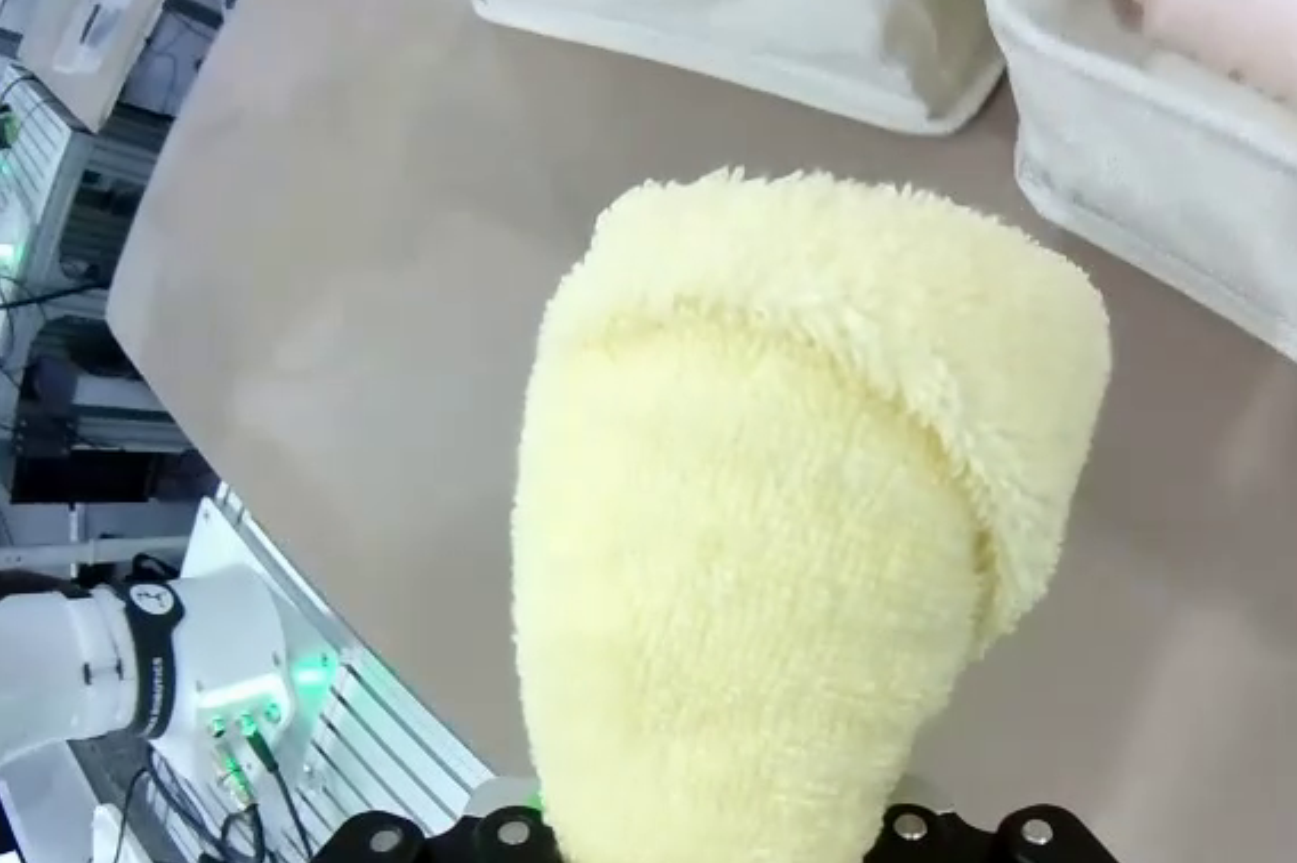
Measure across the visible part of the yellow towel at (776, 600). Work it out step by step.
True size ~ 5.7 cm
Endpoints: (515, 529), (976, 655)
Apparent size = sqrt((976 - 515)**2 + (655 - 529)**2) = 478 px
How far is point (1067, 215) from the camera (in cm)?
26.3
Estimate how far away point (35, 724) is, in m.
0.39
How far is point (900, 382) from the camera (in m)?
0.08
